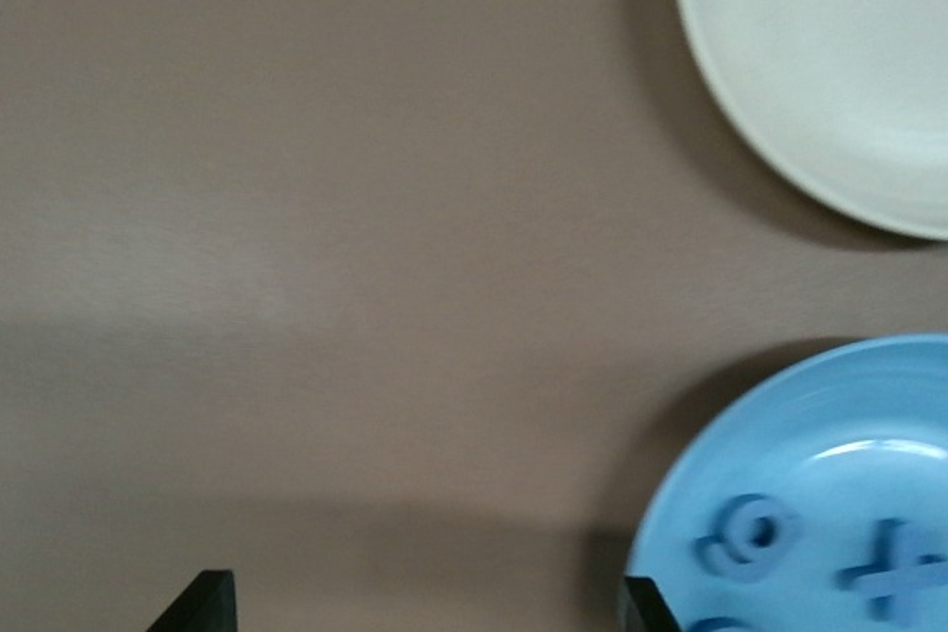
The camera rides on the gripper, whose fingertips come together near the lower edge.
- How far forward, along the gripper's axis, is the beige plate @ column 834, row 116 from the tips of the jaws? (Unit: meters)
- 0.080 m
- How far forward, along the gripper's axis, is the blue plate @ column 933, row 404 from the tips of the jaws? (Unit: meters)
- 0.067 m
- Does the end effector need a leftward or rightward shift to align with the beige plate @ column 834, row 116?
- right
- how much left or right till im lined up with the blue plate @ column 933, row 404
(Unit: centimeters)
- right by 17.4 cm
